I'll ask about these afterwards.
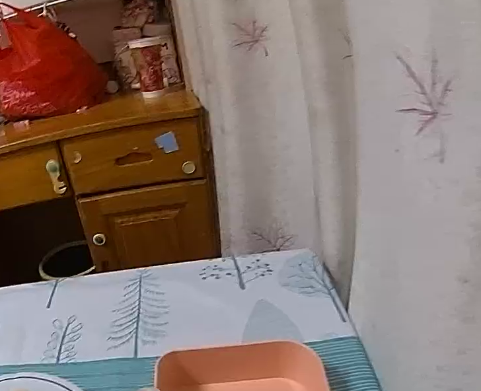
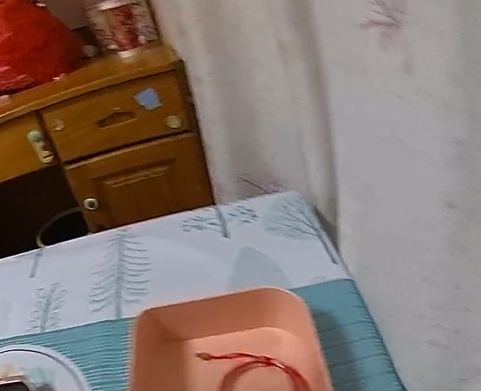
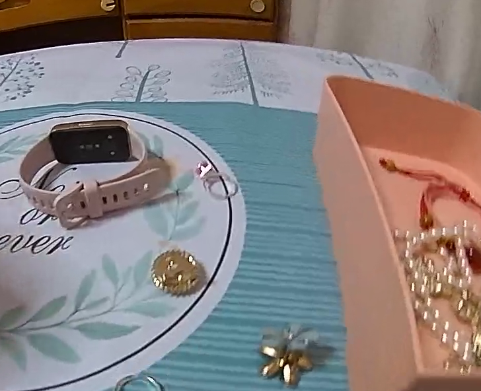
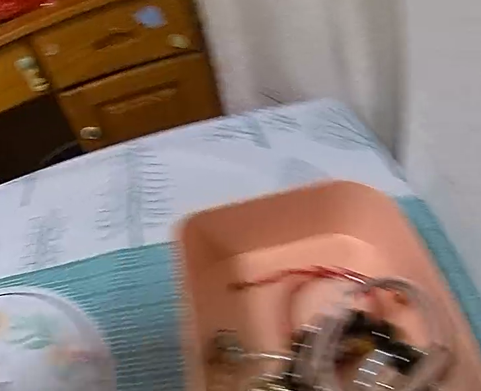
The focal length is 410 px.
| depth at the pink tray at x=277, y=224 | 25.0cm |
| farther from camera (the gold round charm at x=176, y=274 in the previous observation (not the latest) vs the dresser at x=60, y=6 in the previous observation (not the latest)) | The dresser |
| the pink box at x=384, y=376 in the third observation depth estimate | 10.6cm |
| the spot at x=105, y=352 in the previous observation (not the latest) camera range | 13.0cm |
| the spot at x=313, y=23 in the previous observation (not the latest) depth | 68.2cm |
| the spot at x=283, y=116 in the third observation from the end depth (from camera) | 56.3cm |
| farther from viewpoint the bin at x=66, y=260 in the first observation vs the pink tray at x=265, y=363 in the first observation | The bin |
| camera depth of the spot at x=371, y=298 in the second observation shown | 32.1cm |
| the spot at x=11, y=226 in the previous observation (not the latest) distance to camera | 17.3cm |
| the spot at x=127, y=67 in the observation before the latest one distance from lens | 32.2cm |
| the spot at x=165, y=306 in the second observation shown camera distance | 29.2cm |
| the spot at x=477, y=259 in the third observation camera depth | 17.7cm |
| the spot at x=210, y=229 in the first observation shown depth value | 107.2cm |
